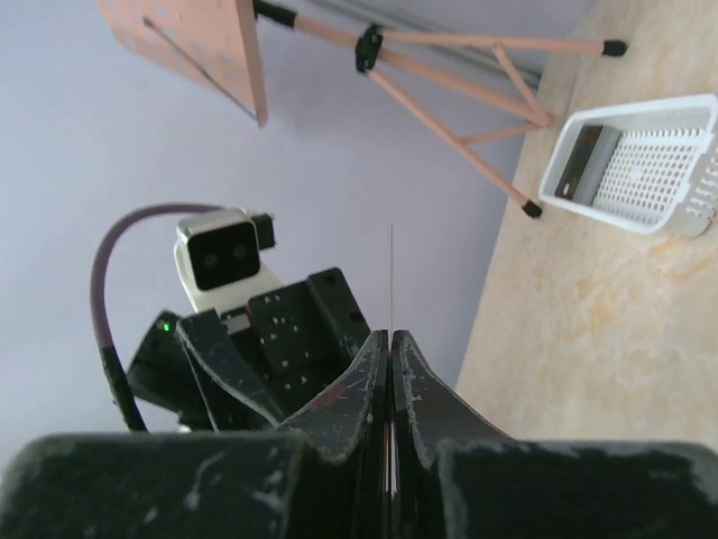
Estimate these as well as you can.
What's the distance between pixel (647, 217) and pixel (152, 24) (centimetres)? Around 67.1 centimetres, point to point.
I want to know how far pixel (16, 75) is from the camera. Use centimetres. The depth is 82.1 centimetres.
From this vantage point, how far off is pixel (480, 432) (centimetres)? That's 7.3 centimetres.
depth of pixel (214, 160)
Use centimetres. I'd say 83.5 centimetres.
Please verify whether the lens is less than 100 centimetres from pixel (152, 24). Yes
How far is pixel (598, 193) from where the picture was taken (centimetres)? I'd estimate 50.3 centimetres.
